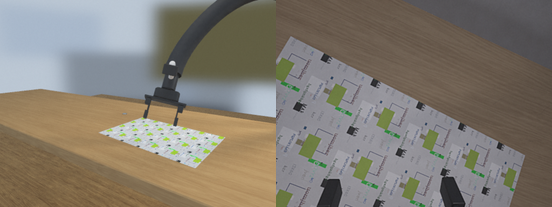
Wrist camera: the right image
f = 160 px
To center the sheet of paper on the tool axis, the gripper moves four centimetres left and zero centimetres up.
